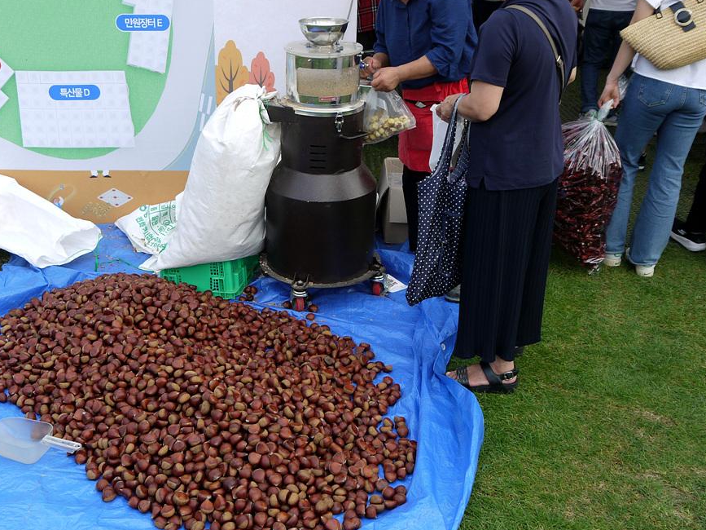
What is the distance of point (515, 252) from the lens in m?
2.79

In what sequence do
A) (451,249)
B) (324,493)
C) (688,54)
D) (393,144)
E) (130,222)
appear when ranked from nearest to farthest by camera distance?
(324,493) < (451,249) < (688,54) < (130,222) < (393,144)

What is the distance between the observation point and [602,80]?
770 centimetres

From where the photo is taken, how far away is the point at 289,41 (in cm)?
406

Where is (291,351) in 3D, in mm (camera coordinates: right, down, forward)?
(-270, 374, 3169)

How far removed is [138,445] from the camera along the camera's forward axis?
8.55ft

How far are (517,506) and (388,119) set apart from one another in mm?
1854

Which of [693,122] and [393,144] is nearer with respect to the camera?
[693,122]

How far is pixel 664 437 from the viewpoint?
9.60 ft

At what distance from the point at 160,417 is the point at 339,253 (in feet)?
4.09

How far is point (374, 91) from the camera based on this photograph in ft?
11.7

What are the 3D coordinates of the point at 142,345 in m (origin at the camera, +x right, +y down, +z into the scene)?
(-0.87, 0.33, 3.00)

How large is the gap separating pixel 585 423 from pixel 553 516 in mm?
561

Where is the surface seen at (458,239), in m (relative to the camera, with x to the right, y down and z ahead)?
(0.41, -0.10, 2.91)

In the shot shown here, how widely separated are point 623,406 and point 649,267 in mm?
1312

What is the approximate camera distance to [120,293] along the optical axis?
3.36m

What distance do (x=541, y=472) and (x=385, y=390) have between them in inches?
26.2

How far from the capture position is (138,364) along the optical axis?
9.52 feet

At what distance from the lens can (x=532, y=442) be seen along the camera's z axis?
2858 mm

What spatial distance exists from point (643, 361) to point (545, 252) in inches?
34.4

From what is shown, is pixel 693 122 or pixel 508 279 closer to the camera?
pixel 508 279

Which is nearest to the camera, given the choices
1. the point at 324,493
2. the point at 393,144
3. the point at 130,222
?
the point at 324,493

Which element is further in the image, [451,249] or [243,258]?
[243,258]
